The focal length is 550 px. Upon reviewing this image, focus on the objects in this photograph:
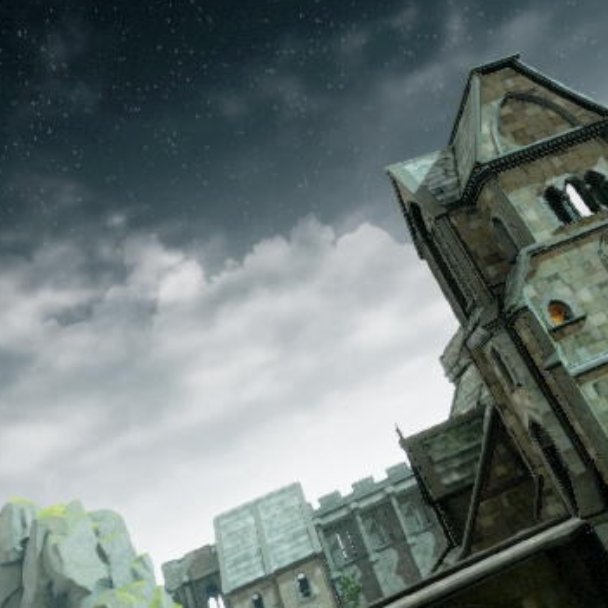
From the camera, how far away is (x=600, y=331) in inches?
791

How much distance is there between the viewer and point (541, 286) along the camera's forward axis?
20741mm

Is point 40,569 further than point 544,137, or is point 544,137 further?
point 40,569

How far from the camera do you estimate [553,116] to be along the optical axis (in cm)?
2326

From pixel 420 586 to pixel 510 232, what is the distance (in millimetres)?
14160

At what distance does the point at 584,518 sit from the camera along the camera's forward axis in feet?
65.3

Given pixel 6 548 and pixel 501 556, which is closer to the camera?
pixel 501 556

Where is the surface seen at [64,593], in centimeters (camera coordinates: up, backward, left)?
(-2346, -5040, 1988)

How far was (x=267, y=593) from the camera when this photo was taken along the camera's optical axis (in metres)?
49.5

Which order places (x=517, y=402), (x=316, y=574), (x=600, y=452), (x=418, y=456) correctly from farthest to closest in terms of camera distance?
(x=316, y=574) > (x=418, y=456) > (x=517, y=402) > (x=600, y=452)

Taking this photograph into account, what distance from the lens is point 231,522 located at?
54.6 metres

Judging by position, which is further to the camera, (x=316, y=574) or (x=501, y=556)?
(x=316, y=574)

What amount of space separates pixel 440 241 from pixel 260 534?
37422 mm

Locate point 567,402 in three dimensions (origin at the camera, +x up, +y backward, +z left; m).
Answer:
(-3.35, -20.75, -9.59)

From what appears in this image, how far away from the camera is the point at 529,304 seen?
20319 mm

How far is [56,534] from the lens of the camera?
52.6 m

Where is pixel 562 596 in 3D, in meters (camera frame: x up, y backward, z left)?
(-9.27, -19.57, -8.46)

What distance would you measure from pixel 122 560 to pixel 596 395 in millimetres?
46745

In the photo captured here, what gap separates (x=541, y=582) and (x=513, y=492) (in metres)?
8.60

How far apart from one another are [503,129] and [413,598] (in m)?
18.8

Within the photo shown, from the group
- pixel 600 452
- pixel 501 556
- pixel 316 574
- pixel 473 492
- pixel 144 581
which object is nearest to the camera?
pixel 600 452

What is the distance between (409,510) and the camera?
55.5 meters

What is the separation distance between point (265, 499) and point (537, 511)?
1387 inches
